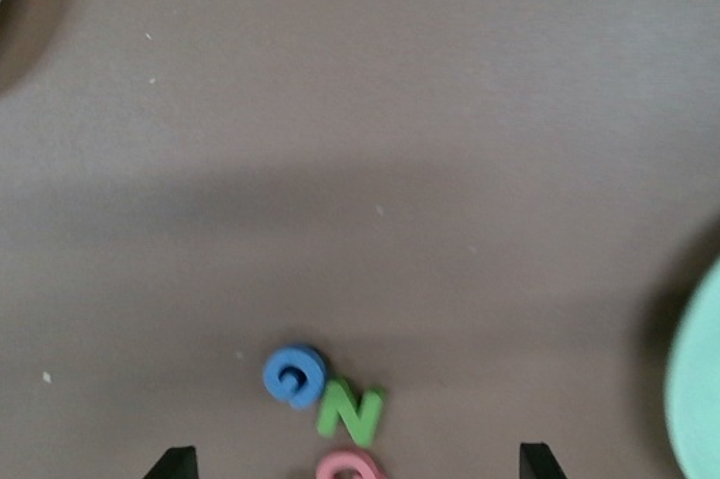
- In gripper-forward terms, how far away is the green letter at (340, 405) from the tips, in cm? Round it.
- 12cm
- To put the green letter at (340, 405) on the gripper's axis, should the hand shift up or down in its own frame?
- down
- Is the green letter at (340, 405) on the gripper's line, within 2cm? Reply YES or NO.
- NO
